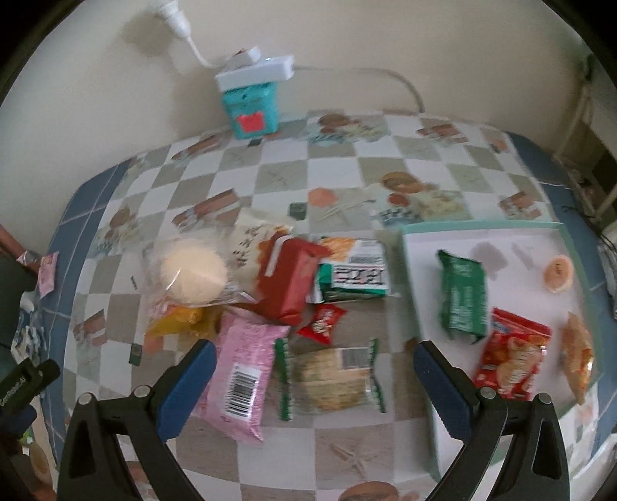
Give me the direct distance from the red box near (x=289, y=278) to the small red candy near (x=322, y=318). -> about 4.2 centimetres
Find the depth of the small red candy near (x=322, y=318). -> about 18.3 centimetres
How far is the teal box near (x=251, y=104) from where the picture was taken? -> about 26.9 centimetres
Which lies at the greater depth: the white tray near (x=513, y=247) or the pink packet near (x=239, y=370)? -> the white tray
